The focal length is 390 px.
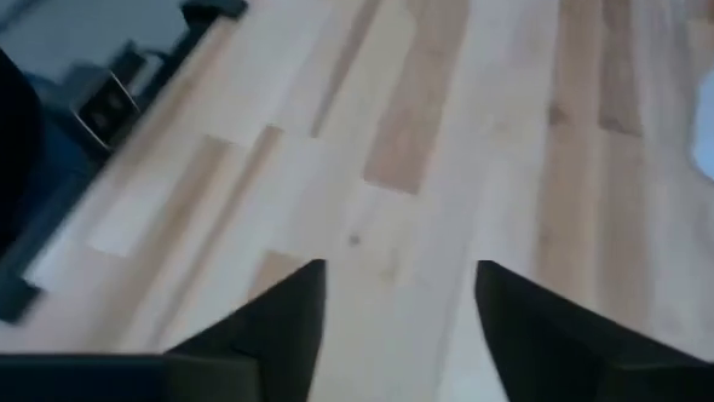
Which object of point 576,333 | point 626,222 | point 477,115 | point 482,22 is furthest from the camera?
point 482,22

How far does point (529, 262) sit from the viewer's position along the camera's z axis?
0.891 ft

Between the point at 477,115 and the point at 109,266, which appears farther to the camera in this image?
the point at 477,115

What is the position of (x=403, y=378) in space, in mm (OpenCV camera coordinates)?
(28, 107, 233)

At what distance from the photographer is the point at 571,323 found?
0.068 meters

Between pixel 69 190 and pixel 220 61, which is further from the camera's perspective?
pixel 220 61

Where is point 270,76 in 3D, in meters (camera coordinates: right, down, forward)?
(-0.077, -0.110, 0.351)

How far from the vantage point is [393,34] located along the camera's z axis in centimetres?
38.4

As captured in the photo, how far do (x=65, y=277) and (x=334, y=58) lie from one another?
0.271 metres

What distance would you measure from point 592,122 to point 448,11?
18.1 centimetres

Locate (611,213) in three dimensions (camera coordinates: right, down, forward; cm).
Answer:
(19.3, 1.0, 29.2)

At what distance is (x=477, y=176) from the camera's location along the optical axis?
1.002ft

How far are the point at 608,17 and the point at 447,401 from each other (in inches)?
16.32

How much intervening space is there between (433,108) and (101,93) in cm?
25.3

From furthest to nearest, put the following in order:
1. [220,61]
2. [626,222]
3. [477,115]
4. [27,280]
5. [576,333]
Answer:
[220,61], [477,115], [626,222], [27,280], [576,333]

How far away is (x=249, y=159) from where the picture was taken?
308 millimetres

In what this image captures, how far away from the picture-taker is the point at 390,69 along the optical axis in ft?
1.181

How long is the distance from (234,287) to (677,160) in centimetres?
36.2

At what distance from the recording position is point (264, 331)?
0.215 ft

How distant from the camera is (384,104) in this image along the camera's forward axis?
0.339m

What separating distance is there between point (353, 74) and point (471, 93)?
0.348ft

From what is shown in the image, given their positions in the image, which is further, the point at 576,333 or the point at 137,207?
the point at 137,207

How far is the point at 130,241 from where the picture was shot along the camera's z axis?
0.272 meters
